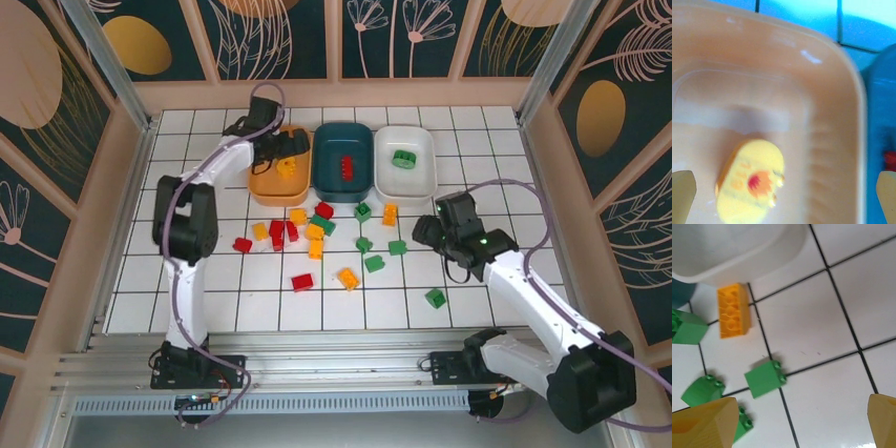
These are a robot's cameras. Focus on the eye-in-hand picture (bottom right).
(1) quick check: the spot at <871, 302> or the spot at <695, 413> closer to cam?
Solution: Pretty sure it's the spot at <695, 413>.
(2) How far does the camera sit from the tiles seen at <802, 324> (millimetres)? Roughly is fine.
Solution: The camera is 214 millimetres from the tiles seen at <802, 324>.
(3) From the camera's point of view, which is nearer: the spot at <874, 326> or the spot at <781, 334>?
Solution: Should be the spot at <874, 326>.
(4) From the camera, how far is the spot at <810, 373> (millimetres)? Roughly is fine.
Solution: Depth: 205 millimetres.
(5) What's the depth to the spot at <888, 320> (millimetres)? Roughly is fine.
Solution: 180 millimetres.
(6) The spot at <790, 354>: less than 300 millimetres from camera? Answer yes or no.
Solution: Yes
(7) How far is the tiles seen at <802, 324> from the spot at <790, 354> (millimetres)? Roughly is fine.
Solution: Looks like 37 millimetres.
